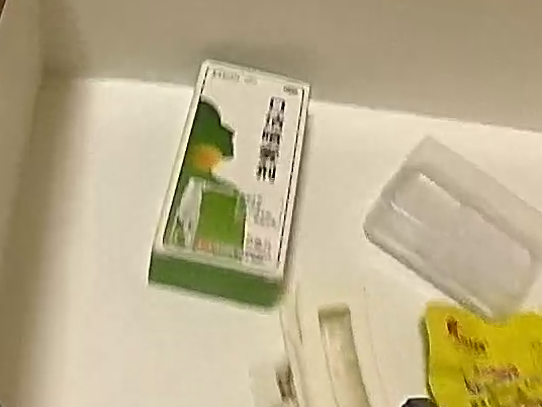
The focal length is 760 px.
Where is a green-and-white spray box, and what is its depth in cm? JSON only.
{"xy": [230, 202], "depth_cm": 32.9}
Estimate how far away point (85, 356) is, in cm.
31.6
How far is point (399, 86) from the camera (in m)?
0.393
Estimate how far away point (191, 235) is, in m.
0.318
